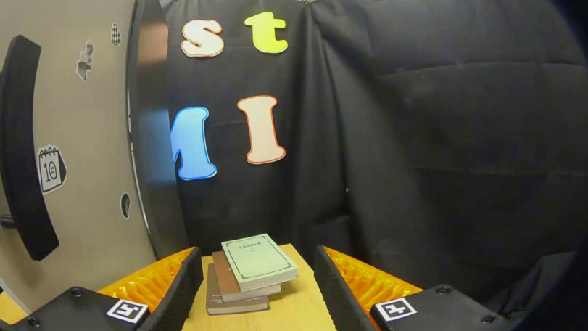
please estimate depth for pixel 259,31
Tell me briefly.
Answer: Around 0.799 meters.
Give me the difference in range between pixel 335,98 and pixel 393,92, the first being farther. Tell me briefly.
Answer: Roughly 0.158 meters.
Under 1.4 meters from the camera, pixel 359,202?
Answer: yes
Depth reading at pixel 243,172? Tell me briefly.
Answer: Around 0.811 meters.
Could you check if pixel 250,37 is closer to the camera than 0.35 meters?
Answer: no
